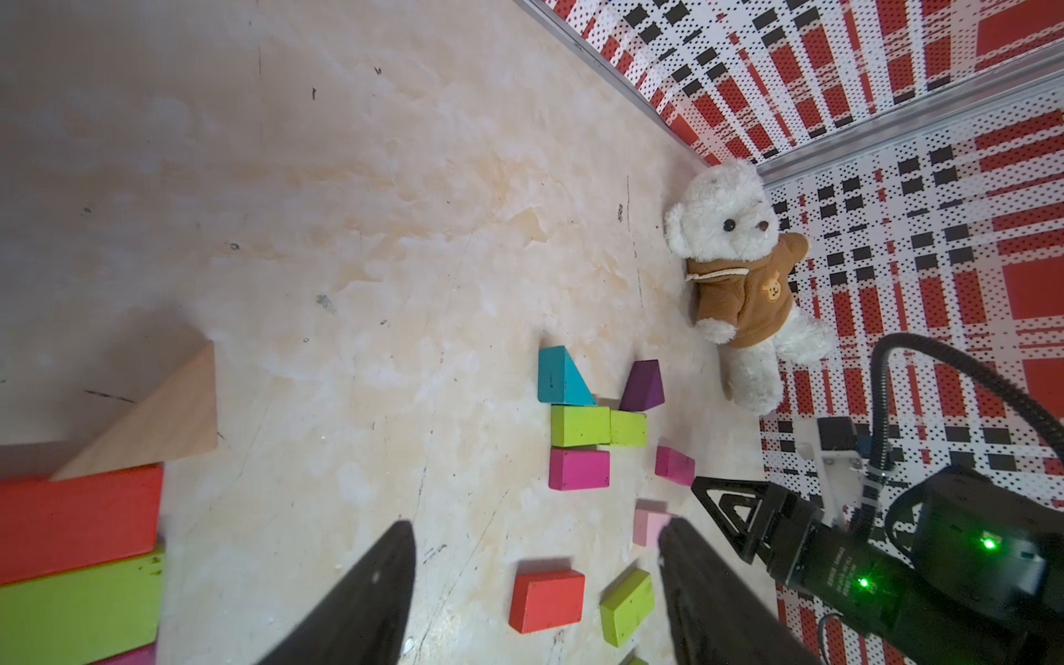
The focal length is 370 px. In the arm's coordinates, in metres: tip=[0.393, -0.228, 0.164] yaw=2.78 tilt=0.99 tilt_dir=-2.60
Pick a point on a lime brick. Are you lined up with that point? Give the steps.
Lime brick: at (578, 423)
Spot straight below the gripper: (345, 482)
Gap right in the image ≈ 0.168 m
Gap up in the image ≈ 0.030 m
Image right, in the arm's axes = (cos(yaw), sin(yaw)) = (cos(2.78), sin(2.78)) = (-0.935, 0.354)
Image up, in the arm's axes = (-sin(yaw), cos(yaw)) = (-0.354, -0.935)
Move = gap right × image right + gap up × image up = 0.168 × (-0.935, 0.354) + 0.030 × (-0.354, -0.935) = (-0.168, 0.031) m
New position = tip + move = (0.393, -0.228) + (-0.168, 0.031) = (0.225, -0.197) m
Length of the move = √((-0.168)² + 0.031²) = 0.171 m
Lined up (within 0.02 m)? 0.171 ≥ 0.02, so no
